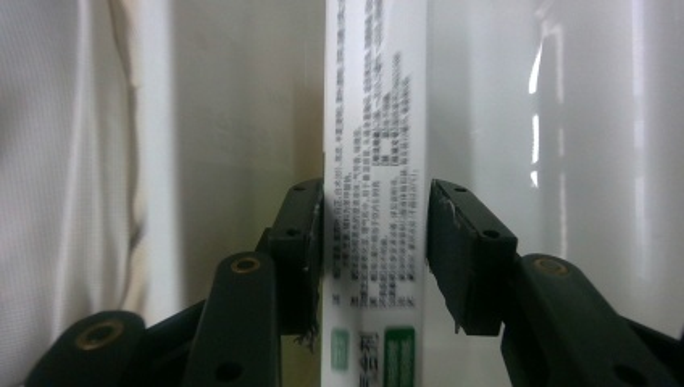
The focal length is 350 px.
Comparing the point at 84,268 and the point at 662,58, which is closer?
the point at 662,58

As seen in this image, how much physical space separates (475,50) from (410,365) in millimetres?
159

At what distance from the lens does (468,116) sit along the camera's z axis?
18.3cm

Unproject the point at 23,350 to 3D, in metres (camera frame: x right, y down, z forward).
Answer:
(-0.197, 0.098, 0.217)

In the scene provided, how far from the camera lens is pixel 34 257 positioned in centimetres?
20.8

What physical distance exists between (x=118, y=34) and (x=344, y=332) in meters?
0.26

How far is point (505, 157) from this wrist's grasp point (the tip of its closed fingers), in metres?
0.10

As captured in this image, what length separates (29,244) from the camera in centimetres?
20.5

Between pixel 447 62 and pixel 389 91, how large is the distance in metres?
0.12

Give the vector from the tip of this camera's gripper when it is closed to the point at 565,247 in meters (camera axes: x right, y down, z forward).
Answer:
(0.104, 0.021, 0.064)

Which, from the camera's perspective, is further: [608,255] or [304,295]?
[608,255]

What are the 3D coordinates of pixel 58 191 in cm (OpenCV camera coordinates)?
(-17.2, -0.1, 21.1)

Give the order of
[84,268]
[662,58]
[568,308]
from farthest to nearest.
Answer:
[84,268], [662,58], [568,308]

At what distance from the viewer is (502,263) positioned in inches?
2.92

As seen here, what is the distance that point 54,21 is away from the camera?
216 mm

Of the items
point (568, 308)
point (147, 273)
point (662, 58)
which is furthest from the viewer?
point (147, 273)

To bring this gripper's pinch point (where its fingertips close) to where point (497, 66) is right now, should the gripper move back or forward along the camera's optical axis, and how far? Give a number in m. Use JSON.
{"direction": "forward", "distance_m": 0.068}

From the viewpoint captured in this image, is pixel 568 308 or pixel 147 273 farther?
pixel 147 273

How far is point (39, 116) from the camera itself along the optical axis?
8.12 inches

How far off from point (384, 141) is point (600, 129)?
14.8cm

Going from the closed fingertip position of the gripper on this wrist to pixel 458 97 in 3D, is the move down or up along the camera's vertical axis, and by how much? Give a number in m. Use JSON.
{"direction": "up", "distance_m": 0.057}

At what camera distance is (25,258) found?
0.20 m

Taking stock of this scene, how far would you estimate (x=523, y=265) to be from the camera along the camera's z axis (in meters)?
0.07

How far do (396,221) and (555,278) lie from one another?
0.04 m

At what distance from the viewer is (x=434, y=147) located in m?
0.19

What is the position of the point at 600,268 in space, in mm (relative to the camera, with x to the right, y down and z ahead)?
(130, 38, 174)

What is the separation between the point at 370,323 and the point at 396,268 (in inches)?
0.60
